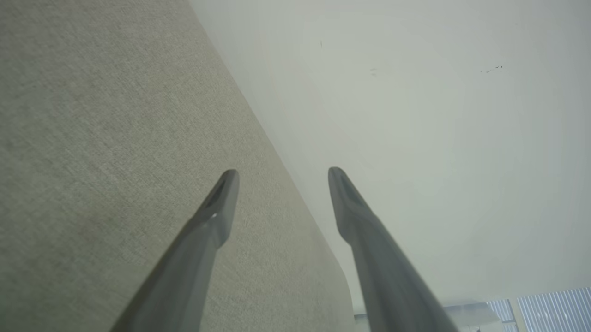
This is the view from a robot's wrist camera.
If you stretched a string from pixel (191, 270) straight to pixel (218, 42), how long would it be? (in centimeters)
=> 57.3 cm
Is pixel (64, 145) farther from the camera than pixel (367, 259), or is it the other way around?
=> pixel (64, 145)
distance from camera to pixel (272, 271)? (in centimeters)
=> 30.4 cm
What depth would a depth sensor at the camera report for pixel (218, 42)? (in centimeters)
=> 52.5 cm
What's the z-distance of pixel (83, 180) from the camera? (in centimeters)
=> 13.9 cm
